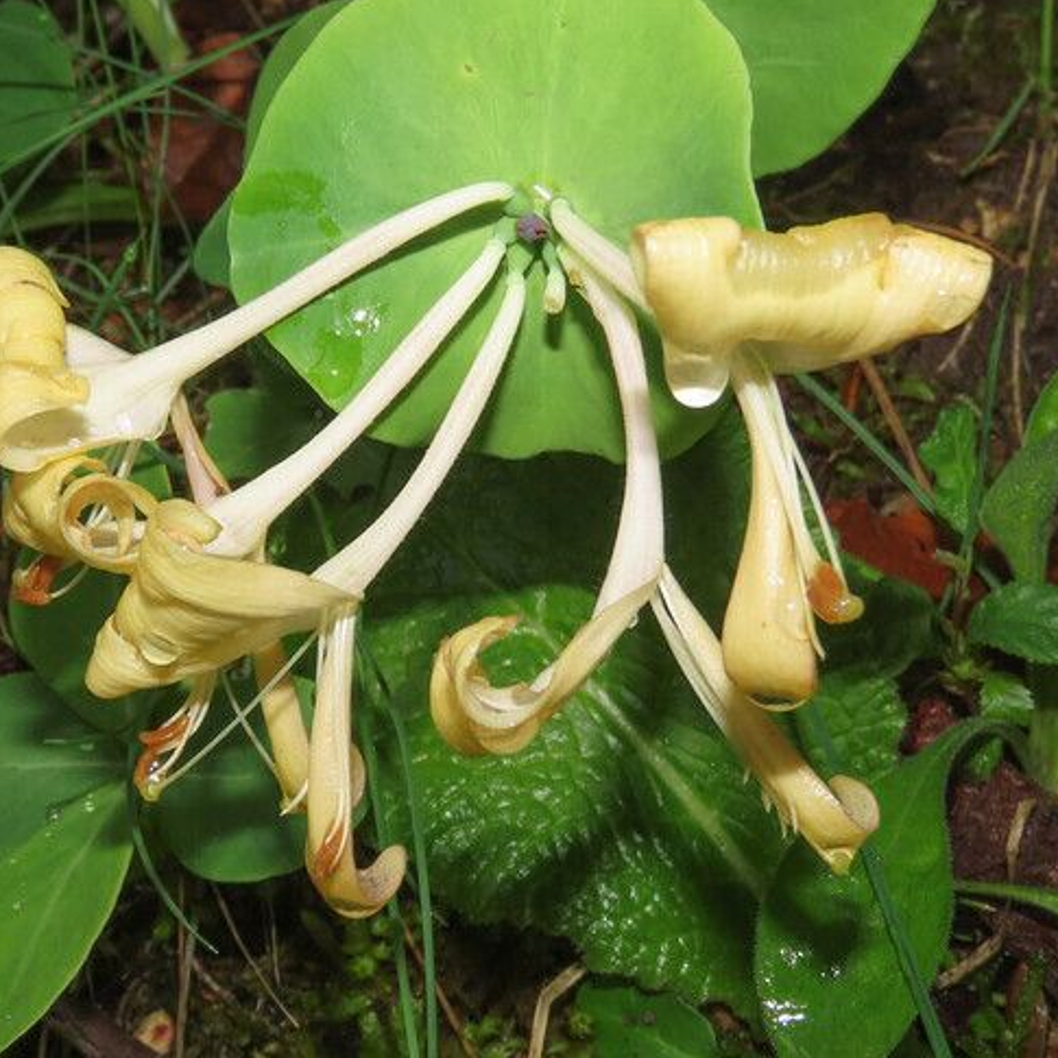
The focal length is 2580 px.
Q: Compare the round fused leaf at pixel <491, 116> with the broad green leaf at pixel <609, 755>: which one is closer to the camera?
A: Pretty sure it's the round fused leaf.
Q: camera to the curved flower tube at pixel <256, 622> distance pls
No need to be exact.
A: The curved flower tube at pixel <256, 622> sits about 15 centimetres away.
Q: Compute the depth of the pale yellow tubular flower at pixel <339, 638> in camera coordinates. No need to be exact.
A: Maybe 16 centimetres.
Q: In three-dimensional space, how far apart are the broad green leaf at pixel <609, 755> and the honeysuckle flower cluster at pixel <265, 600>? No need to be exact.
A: The distance is about 6 centimetres.
